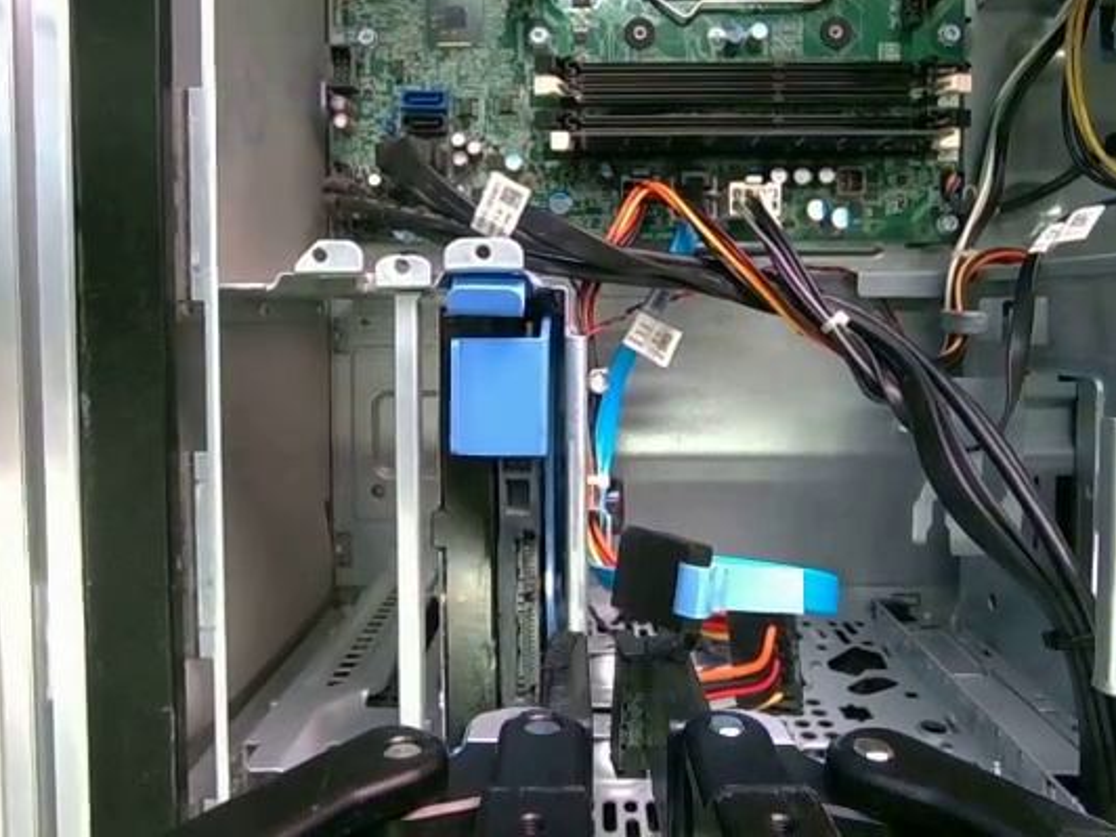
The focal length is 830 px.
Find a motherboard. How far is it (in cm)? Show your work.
Pixel: (720, 13)
Edge pixels: (330, 37), (966, 37)
Span in the image = 966 − 330 = 636 px
Actual span ≈ 24.3 cm
Distance = focal length × actual span ÷ span in the image = 830 × 24.3 ÷ 636 = 31.7 cm
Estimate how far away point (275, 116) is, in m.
0.259
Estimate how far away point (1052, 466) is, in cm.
32.5
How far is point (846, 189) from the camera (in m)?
0.312
